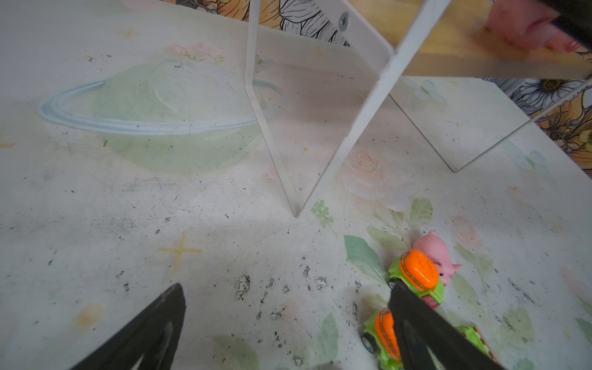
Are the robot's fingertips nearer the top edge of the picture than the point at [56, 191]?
No.
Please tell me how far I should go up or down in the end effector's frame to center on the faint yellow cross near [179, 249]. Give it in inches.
Go 1.6 inches down.
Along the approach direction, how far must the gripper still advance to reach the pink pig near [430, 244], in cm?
It's 10.1 centimetres.
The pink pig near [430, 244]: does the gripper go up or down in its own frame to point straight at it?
It's down.
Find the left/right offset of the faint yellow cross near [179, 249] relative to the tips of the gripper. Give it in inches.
About 3.5 inches left.
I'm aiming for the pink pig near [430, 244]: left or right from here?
From what I can see, right.
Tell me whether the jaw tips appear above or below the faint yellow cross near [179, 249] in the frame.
The jaw tips appear below the faint yellow cross near [179, 249] in the frame.
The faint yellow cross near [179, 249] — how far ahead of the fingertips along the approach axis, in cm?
I'd say 7.1 centimetres.
